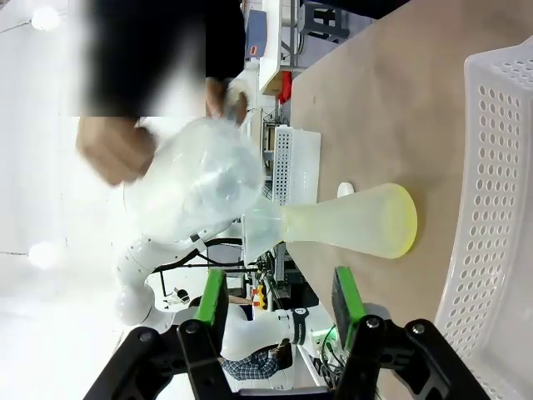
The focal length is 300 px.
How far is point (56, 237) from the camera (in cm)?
390.5
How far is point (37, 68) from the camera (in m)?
3.30
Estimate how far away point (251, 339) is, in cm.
84.0
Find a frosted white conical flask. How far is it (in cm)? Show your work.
Pixel: (372, 221)
Endpoints: (243, 225), (417, 220)
Apparent size = sqrt((417 - 243)**2 + (225 - 220)**2) = 174 px
True size ~ 22.3 cm
Distance from the camera = focal length * true size / apparent size = 300 * 22.3 / 174 = 38.4 cm
